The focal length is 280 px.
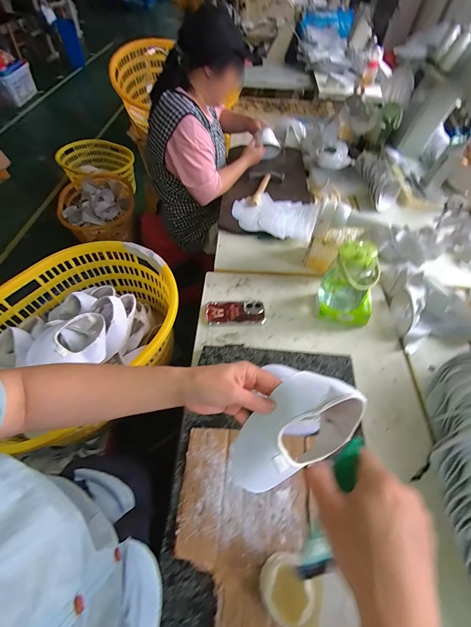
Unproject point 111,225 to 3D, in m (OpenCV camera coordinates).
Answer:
(-0.771, -0.549, 1.756)

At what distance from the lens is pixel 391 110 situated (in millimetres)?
1226

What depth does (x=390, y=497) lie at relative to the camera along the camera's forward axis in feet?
0.690

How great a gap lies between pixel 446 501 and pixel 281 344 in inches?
17.27

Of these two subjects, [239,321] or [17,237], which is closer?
[239,321]

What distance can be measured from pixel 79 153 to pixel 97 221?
2.709ft

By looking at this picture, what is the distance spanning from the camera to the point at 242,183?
3.691 feet

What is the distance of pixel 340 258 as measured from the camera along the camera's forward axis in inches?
26.89

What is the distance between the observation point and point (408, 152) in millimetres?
1315

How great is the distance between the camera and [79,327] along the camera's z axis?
68.8 cm

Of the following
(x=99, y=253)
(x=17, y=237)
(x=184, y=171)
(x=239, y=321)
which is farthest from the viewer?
(x=17, y=237)

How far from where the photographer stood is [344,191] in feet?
3.749

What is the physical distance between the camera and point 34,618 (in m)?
0.197

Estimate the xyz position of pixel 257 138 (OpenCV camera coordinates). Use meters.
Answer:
(0.087, -0.690, 1.114)

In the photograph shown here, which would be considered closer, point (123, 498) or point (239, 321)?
point (123, 498)

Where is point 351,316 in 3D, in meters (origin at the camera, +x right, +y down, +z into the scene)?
(0.314, 0.007, 0.764)

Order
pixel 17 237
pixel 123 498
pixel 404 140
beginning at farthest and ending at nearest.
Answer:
pixel 17 237
pixel 404 140
pixel 123 498

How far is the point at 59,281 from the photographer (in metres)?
0.871

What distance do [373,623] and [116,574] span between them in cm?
24.2

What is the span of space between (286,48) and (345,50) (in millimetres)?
474

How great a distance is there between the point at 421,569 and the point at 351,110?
166.8cm

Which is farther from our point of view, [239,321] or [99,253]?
[99,253]

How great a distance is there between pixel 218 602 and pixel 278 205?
107.2cm
